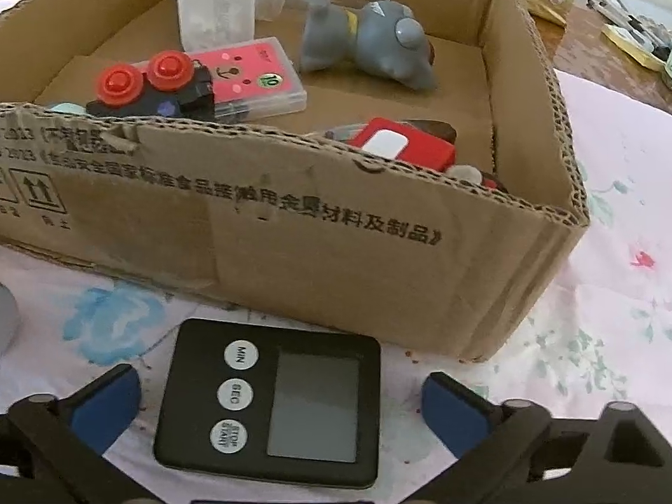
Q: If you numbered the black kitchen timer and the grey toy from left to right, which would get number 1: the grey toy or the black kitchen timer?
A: the black kitchen timer
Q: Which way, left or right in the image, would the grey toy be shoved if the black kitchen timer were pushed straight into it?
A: right
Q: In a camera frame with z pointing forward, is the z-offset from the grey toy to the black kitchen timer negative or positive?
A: negative
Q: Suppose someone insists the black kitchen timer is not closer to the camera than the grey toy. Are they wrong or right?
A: wrong
